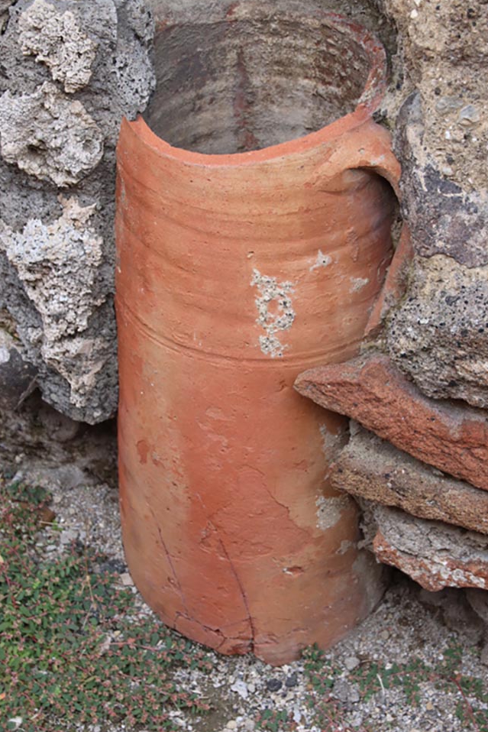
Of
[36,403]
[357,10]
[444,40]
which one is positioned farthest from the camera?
[36,403]

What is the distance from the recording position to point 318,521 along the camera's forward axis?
3.16m

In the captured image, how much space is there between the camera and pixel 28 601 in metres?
3.51

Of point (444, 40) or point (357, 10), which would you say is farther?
point (357, 10)

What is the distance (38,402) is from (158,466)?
812 millimetres

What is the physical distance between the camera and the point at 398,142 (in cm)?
252

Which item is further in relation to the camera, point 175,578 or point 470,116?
point 175,578

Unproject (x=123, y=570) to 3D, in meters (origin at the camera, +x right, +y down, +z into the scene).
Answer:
(-0.44, 0.75, 3.76)

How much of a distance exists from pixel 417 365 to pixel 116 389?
1.22 metres

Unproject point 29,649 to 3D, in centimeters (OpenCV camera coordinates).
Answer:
(-71, 94, 337)

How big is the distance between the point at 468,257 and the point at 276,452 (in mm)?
850

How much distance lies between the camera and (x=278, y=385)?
9.33ft

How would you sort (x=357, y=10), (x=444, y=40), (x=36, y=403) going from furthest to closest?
(x=36, y=403) → (x=357, y=10) → (x=444, y=40)

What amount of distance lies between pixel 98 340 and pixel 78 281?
25 centimetres

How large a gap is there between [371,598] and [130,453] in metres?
1.00

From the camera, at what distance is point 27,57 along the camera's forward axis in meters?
2.90

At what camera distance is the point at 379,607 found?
362 cm

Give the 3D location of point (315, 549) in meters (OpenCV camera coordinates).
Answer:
(0.23, 0.58, 3.21)

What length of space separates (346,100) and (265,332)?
2.77ft

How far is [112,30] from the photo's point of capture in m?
2.81

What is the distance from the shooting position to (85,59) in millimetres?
2820

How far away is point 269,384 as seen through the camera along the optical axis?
9.33ft
